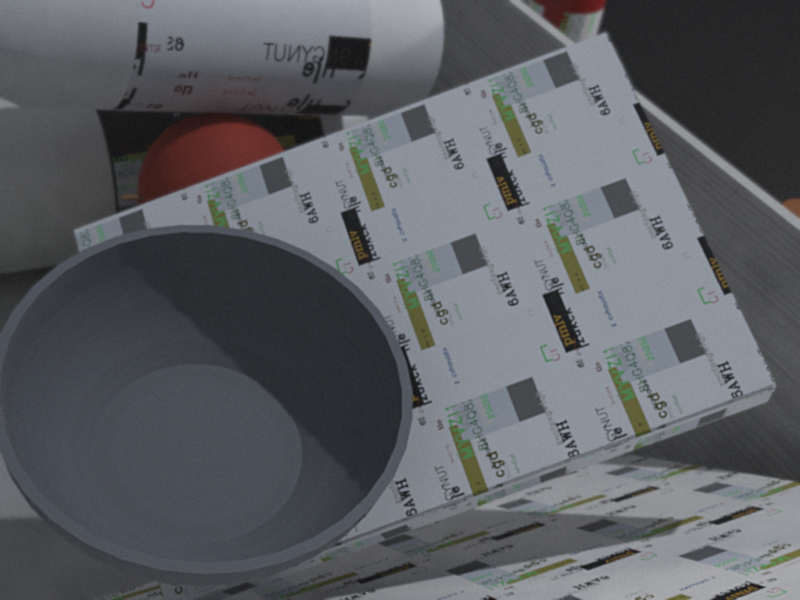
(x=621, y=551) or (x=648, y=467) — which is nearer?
(x=621, y=551)

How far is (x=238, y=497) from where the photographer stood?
323 mm

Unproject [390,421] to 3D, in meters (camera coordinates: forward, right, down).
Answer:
(0.317, -0.003, 0.035)

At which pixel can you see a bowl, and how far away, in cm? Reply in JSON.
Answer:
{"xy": [201, 404], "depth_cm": 34.0}

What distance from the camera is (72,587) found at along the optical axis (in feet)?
1.414

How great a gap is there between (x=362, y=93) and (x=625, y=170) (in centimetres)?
19.5

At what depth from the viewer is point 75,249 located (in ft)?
1.825

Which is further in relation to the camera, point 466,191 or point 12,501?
point 12,501

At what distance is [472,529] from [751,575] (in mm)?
113

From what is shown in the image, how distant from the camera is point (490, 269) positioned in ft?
1.156

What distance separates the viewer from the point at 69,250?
1.821 feet

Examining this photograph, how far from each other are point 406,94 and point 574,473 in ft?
0.661

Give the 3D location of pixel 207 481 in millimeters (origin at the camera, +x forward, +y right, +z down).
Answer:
(324, -56, 53)

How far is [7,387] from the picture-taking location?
0.974ft

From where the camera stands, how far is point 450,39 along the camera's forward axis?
0.583 m

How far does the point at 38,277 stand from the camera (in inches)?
22.76

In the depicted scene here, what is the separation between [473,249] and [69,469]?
139 mm

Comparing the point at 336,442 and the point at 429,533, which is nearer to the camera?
the point at 336,442
